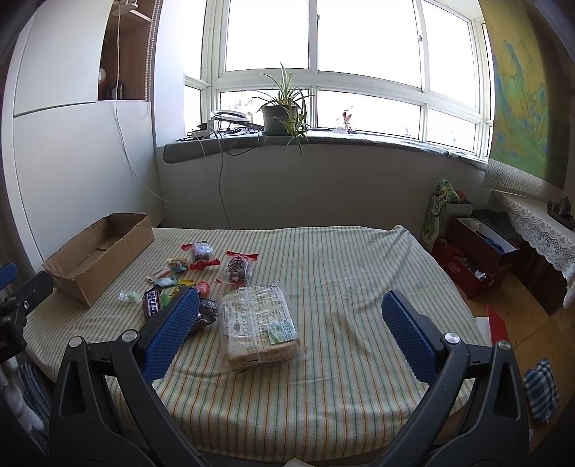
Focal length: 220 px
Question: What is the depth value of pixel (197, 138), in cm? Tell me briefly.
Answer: The distance between the lens and pixel (197, 138) is 81.0 cm.

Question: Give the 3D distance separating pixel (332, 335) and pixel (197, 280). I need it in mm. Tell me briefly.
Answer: The distance of pixel (332, 335) from pixel (197, 280) is about 233 mm.

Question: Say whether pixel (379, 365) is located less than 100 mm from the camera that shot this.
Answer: no

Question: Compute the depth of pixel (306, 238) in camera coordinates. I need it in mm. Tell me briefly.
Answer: The camera sees pixel (306, 238) at a depth of 463 mm.

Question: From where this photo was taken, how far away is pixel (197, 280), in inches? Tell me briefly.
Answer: From the viewpoint of this photo, pixel (197, 280) is 13.5 in away.

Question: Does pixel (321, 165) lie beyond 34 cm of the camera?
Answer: yes

